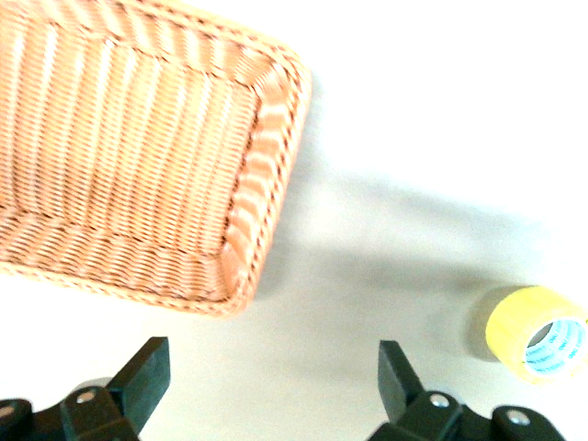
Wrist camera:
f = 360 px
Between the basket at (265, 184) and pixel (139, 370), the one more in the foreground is pixel (139, 370).
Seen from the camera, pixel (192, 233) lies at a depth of 36.1 centimetres.
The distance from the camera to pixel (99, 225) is 35.1 centimetres.
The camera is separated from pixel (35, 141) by 32.0 centimetres.
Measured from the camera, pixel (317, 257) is 39.2 centimetres away.
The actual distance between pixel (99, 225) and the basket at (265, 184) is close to 17.9 centimetres.
